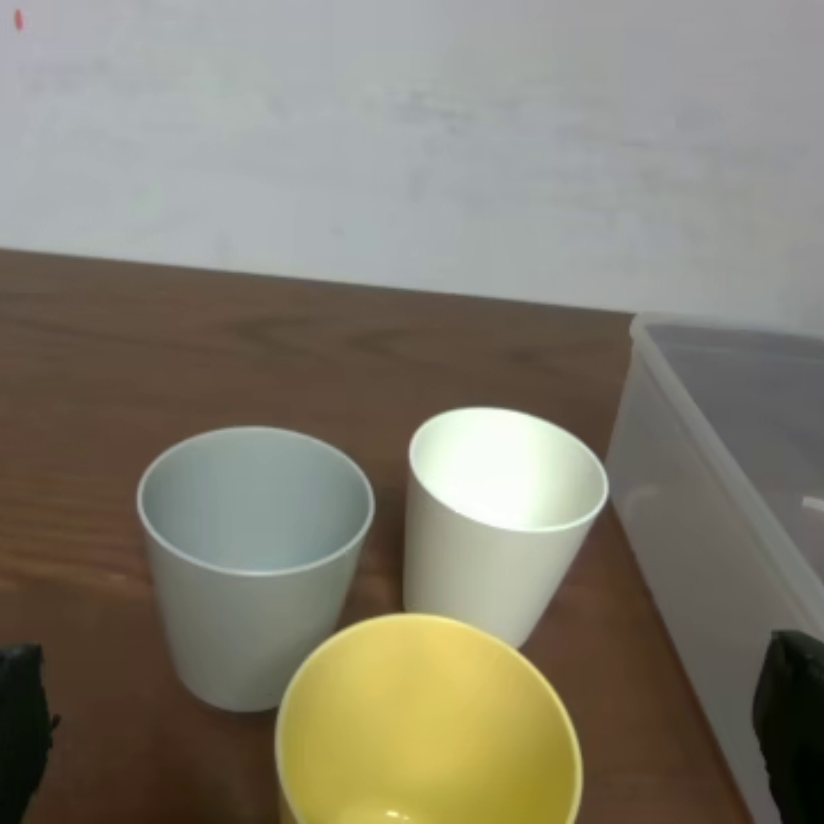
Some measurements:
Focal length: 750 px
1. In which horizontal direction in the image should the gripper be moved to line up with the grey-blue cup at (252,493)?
Left
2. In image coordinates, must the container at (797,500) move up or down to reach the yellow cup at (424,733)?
Down
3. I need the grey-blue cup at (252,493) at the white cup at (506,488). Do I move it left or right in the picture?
Right
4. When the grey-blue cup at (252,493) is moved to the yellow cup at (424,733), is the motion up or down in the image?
Down
